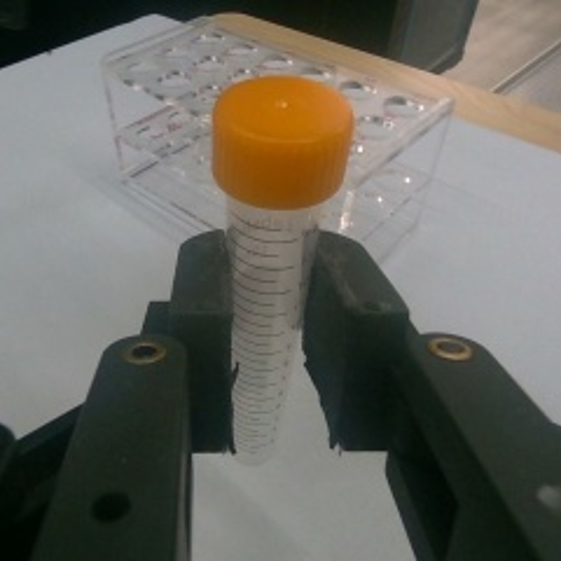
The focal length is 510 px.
Check whether the width of the orange cap seen at (281,113) is under 3 cm. True or false? true
Give me the depth of the orange cap seen at (281,113). Answer in centimeters. about 6 cm
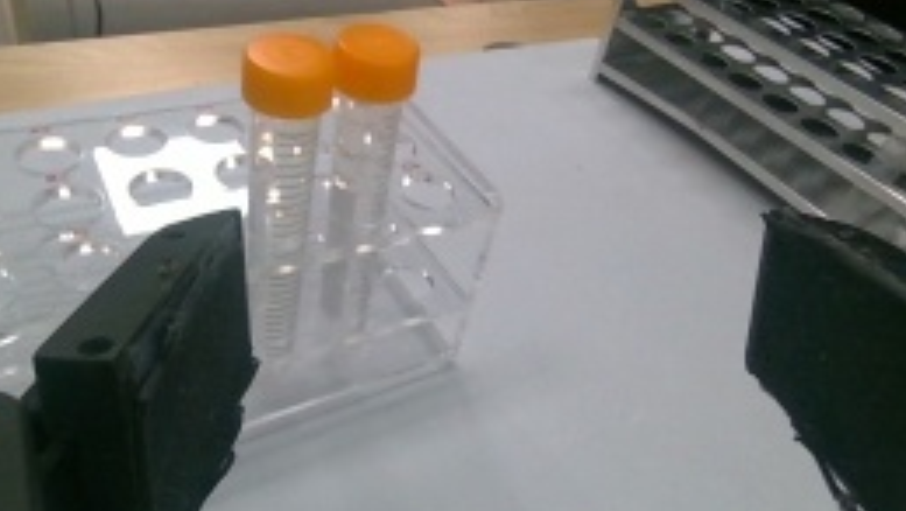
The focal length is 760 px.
Give me the depth of the cap seen at (285,61). Answer in centimeters. about 17 cm
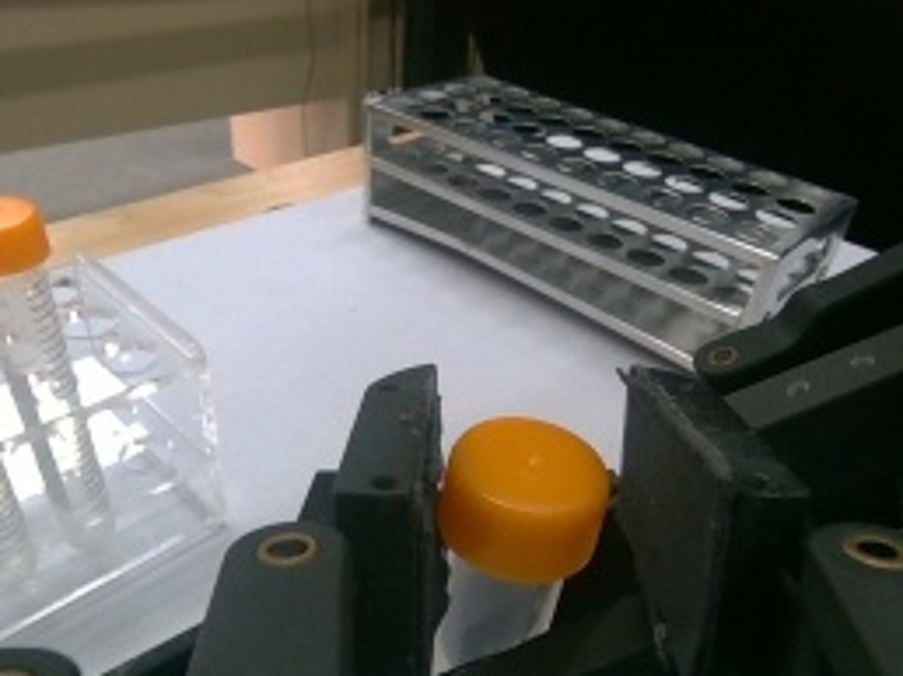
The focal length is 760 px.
Give me the depth of the orange cap seen at (523,499). Answer in centimeters. about 9 cm
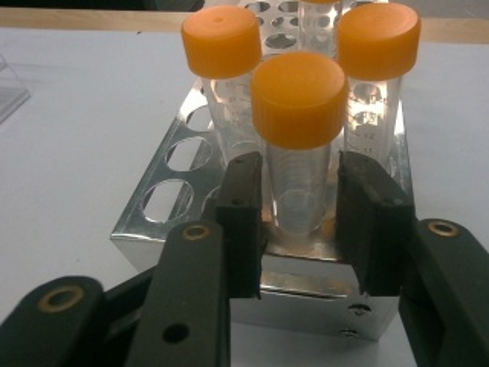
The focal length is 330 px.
Give me the depth of the orange screw cap seen at (300,86). Answer in centimeters. about 6 cm
